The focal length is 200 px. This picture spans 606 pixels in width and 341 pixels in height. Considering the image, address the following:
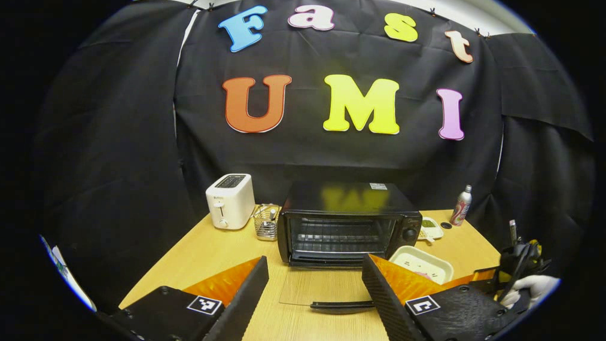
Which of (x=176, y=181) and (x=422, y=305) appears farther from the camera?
(x=176, y=181)

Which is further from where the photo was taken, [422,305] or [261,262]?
[261,262]

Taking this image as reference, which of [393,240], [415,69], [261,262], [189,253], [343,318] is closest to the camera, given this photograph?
[261,262]

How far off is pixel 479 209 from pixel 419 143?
1.951 feet

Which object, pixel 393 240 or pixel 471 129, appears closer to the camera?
pixel 393 240

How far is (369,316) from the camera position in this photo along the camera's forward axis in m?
0.250

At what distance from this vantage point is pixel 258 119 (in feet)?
2.463

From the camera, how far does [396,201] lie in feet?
1.302

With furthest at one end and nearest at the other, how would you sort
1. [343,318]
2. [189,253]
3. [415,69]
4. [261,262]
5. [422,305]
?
[415,69] > [189,253] > [343,318] > [261,262] > [422,305]

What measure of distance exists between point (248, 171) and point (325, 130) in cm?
37.4

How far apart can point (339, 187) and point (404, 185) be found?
44.2 cm

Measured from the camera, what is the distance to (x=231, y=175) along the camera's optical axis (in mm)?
673

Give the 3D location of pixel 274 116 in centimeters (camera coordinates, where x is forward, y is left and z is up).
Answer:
(74.6, 11.9, 24.8)

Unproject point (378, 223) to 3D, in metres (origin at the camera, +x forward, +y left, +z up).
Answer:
(0.471, -0.203, -0.162)

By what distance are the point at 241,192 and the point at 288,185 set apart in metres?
0.257

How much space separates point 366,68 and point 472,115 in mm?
613

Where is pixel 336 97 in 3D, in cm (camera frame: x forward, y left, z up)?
(71.6, -13.0, 34.0)

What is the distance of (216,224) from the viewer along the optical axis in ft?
1.799

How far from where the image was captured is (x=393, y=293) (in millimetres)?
75

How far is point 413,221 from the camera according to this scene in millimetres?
334

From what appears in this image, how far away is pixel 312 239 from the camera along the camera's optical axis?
46.3cm

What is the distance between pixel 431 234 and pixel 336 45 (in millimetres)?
923

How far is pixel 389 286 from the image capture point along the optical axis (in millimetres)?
84
